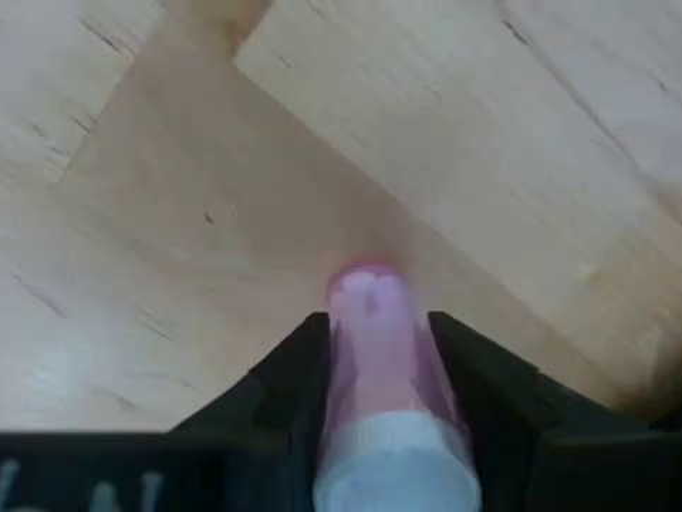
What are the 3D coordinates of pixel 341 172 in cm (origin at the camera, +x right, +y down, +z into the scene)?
(0.0, -2.0, 10.9)

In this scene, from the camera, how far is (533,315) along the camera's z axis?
133 millimetres

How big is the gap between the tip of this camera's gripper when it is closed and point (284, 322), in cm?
3.2

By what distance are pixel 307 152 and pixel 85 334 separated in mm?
78

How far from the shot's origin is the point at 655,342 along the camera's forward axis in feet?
0.470

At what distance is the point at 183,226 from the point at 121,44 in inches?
1.63

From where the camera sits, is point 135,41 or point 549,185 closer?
point 135,41

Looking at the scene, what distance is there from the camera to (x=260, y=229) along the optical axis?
113 millimetres

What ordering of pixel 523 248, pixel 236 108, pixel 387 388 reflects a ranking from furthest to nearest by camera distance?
pixel 523 248 → pixel 236 108 → pixel 387 388

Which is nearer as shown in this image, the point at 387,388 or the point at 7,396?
the point at 387,388

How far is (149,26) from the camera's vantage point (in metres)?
0.091

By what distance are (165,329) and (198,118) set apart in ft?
0.190

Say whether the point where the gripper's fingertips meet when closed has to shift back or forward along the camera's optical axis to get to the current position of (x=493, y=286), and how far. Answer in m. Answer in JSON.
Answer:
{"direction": "forward", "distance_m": 0.019}

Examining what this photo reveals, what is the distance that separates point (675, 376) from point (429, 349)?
0.362 ft

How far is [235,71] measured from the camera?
97 millimetres

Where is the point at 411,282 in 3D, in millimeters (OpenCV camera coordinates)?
(19, 7, 124)

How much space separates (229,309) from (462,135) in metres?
0.075

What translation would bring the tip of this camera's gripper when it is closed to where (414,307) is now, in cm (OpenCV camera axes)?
(0.9, -0.4, 1.7)

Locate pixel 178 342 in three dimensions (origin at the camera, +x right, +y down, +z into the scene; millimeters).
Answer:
(-45, 24, 126)

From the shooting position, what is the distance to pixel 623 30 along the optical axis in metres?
0.100

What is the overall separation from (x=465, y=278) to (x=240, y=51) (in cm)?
8.0

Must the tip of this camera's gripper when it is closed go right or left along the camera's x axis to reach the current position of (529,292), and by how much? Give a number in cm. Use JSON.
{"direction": "right", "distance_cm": 4.3}

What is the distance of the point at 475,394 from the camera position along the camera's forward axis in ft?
0.254

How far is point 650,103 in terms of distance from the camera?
0.108m

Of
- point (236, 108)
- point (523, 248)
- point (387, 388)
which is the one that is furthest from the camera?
point (523, 248)

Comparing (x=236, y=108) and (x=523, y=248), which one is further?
(x=523, y=248)

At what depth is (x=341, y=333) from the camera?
0.100m
